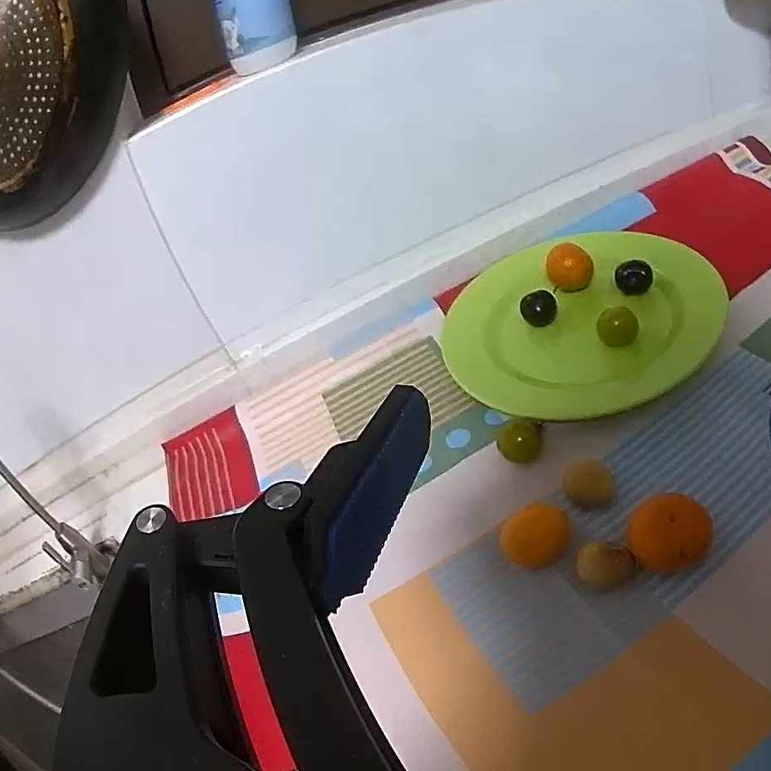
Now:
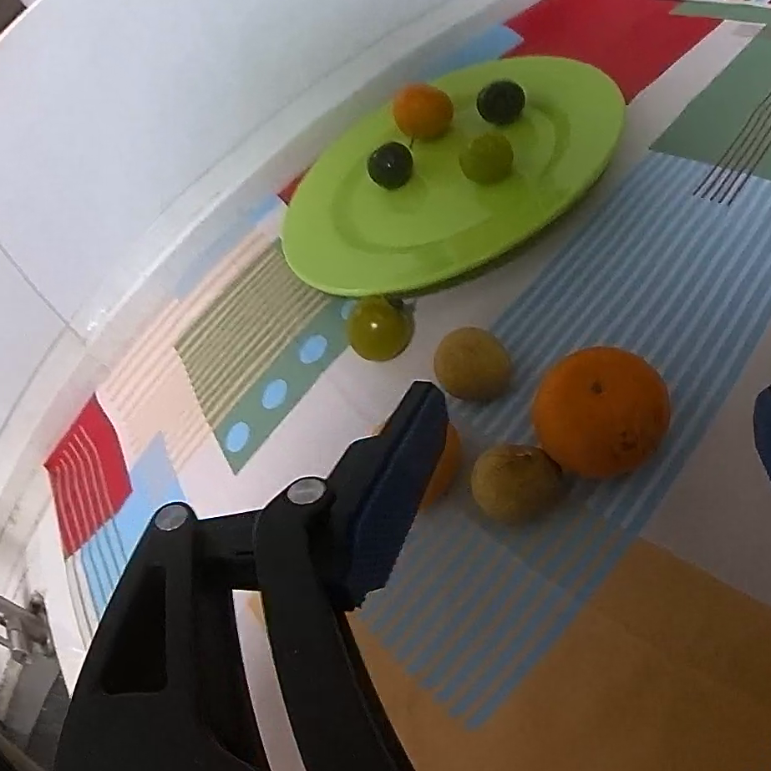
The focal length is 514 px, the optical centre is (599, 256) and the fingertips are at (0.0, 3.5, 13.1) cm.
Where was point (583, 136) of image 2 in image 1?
[693, 324]
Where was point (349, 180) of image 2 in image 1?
[500, 308]
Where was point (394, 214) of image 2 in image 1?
[535, 349]
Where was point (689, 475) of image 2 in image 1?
[714, 582]
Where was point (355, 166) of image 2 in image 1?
[506, 296]
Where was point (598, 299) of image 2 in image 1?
[686, 459]
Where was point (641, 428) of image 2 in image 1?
[694, 547]
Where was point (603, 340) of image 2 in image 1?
[680, 486]
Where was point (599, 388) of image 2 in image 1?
[674, 518]
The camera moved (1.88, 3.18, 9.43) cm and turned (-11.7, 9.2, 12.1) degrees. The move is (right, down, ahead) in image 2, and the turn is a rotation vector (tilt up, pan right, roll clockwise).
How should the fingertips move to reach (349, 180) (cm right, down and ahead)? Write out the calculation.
In image 1: (500, 308)
Lens distortion: too large to triangulate
Depth ≈ 30.8 cm
Right of the camera ≈ -16.5 cm
Down from the camera ≈ -5.0 cm
Offset = (right, down, depth) − fingertips = (-16.5, -5.0, 30.8) − (0.0, 3.5, 13.1) = (-16.5, -8.5, 17.7) cm
Between the fingers? no
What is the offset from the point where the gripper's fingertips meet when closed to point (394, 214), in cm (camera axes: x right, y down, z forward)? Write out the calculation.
In image 1: (535, 349)
Lens distortion: too large to triangulate
Depth ≈ 27.8 cm
Right of the camera ≈ -11.8 cm
Down from the camera ≈ -2.4 cm
Offset = (right, down, depth) − fingertips = (-11.8, -2.4, 27.8) − (0.0, 3.5, 13.1) = (-11.8, -5.9, 14.7) cm
Between the fingers? no
